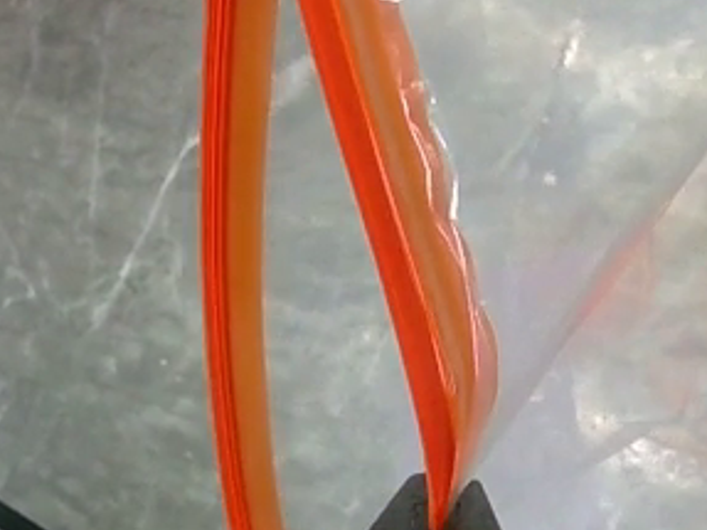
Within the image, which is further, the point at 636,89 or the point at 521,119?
the point at 521,119

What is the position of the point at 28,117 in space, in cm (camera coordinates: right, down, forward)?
(-15.8, -7.1, 50.9)

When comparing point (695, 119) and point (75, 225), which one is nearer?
point (695, 119)

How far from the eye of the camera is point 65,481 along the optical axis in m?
0.51

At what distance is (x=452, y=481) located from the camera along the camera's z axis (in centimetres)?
13.0

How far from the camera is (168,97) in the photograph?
1.502ft

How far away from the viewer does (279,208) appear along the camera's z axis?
1.395 ft

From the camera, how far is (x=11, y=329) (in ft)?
1.72

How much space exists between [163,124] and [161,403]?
0.13 metres

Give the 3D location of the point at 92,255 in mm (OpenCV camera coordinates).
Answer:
(-124, -3, 490)

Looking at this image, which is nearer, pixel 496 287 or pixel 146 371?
pixel 496 287

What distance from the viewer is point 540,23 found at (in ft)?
1.18

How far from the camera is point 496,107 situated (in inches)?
14.51

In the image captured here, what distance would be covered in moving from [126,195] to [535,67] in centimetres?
21.1

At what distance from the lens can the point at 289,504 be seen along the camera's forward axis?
42.8 cm

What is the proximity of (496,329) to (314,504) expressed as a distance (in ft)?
0.39

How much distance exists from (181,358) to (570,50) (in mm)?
226

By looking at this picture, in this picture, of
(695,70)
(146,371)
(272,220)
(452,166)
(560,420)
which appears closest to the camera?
(695,70)

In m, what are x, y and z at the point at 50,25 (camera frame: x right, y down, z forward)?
(-0.143, -0.112, 0.499)

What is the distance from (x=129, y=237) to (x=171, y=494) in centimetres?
12.3

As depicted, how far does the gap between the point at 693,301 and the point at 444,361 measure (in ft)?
0.74

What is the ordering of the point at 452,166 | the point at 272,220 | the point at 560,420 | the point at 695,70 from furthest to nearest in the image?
the point at 272,220, the point at 452,166, the point at 560,420, the point at 695,70

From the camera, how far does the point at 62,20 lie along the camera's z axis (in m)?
0.49
